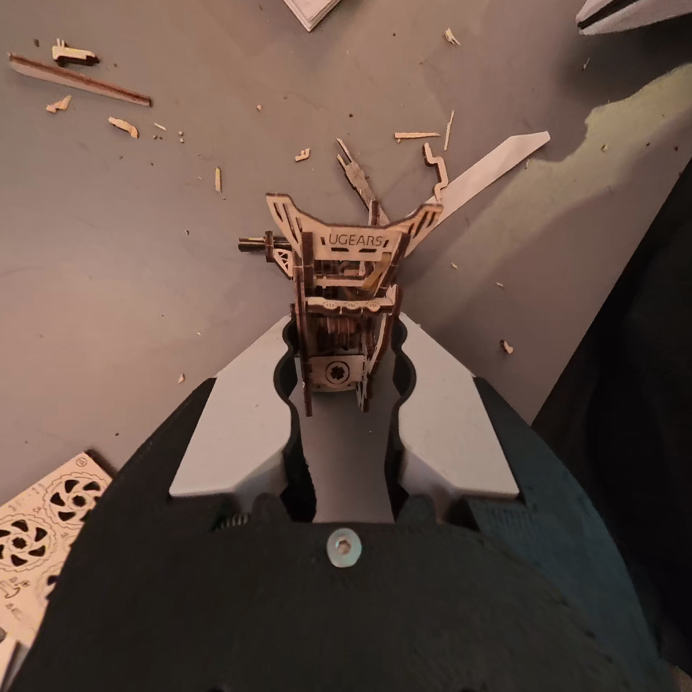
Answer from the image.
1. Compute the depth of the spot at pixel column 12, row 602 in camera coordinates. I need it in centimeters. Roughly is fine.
approximately 16 cm
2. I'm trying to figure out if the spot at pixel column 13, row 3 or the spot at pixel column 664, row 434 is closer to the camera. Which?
the spot at pixel column 13, row 3
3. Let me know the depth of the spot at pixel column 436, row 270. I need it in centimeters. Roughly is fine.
approximately 18 cm
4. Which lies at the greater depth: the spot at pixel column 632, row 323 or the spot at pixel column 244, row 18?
the spot at pixel column 632, row 323
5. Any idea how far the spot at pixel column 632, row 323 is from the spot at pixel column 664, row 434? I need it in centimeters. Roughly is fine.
approximately 8 cm
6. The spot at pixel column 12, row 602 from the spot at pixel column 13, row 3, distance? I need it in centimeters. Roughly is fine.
approximately 29 cm
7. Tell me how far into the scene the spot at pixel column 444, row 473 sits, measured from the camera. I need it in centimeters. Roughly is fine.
approximately 6 cm
